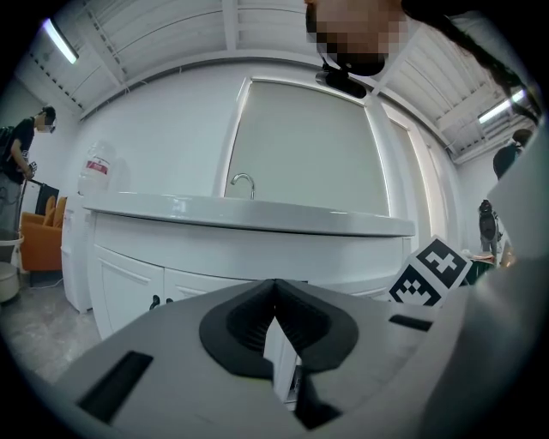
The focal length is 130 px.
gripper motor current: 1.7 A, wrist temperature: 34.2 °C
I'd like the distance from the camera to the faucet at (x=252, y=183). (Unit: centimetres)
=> 67.6 centimeters
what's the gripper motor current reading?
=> 1.7 A
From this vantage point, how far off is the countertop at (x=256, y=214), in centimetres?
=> 21.8 centimeters
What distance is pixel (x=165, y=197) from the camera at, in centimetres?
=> 20.0 centimeters
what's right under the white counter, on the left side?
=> white cabinet doors
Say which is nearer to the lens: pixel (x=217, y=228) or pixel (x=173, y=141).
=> Pixel (x=217, y=228)
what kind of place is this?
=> it's a white-walled indoor room with a sink counter and cabinets.
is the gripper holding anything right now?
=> no, it looks empty
